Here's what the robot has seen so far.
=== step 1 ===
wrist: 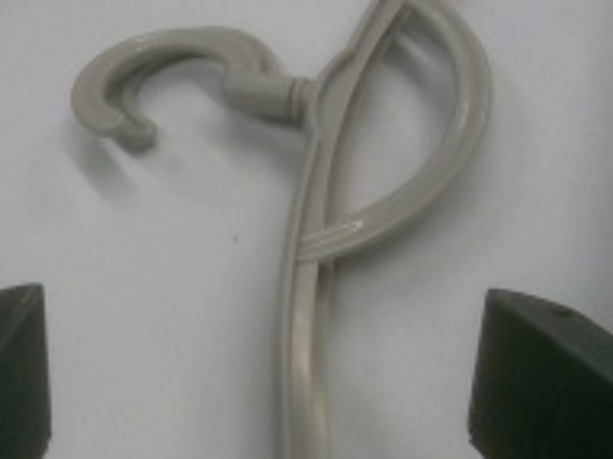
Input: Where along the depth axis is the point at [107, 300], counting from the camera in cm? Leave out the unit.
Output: 20.8
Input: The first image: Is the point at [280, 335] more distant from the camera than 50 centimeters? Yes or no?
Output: No.
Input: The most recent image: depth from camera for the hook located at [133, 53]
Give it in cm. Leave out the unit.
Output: 26.4
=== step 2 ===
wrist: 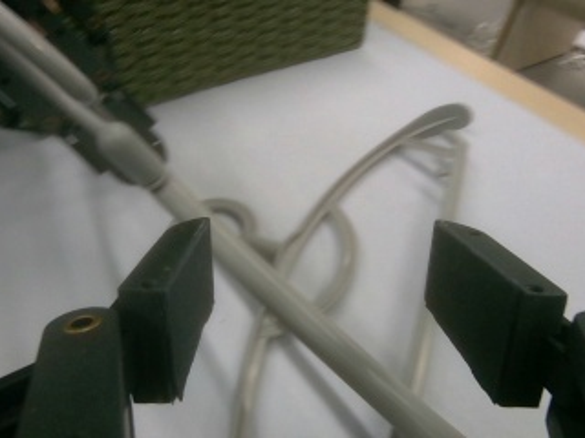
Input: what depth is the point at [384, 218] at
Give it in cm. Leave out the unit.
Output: 30.1
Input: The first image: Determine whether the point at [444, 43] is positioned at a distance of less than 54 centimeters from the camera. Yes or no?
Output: Yes.
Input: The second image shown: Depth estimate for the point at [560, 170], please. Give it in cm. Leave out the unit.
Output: 34.7
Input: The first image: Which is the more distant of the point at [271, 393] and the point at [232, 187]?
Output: point at [232, 187]
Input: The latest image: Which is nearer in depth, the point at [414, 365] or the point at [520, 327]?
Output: point at [520, 327]
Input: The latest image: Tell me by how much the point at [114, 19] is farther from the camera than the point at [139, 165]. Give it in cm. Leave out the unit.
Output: 13.4
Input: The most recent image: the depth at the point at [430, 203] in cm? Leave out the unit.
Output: 31.4
